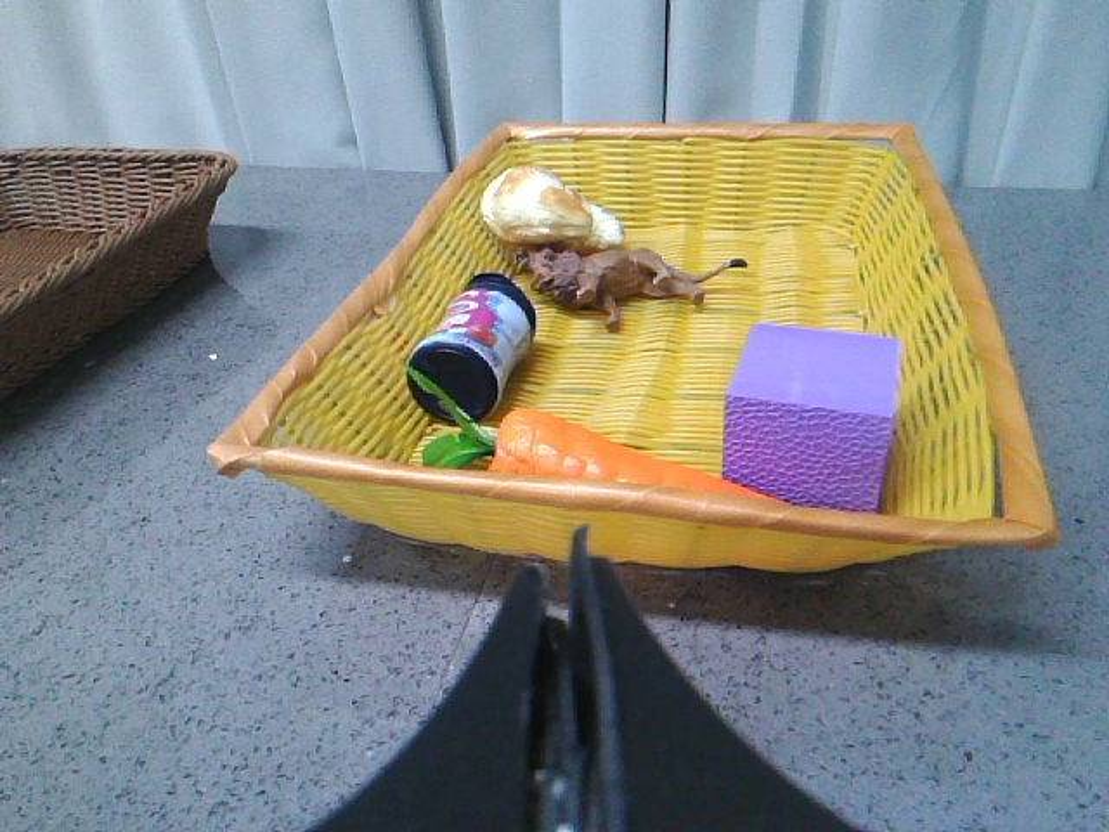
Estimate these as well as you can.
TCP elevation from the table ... 161 millimetres
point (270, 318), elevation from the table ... 0 millimetres
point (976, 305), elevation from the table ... 72 millimetres
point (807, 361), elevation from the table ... 73 millimetres
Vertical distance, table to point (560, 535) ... 36 millimetres
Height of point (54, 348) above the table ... 18 millimetres
